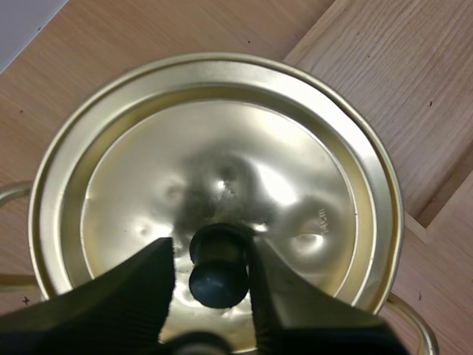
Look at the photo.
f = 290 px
Input: How wide is the black knob at 219,276, for grasping purposes in centimeters? A rough figure will do. Don't use digits.
Output: Two centimetres
Input: Length of the black knob at 219,276 in centimeters? A rough figure will do. Don't use digits.
Output: Four centimetres
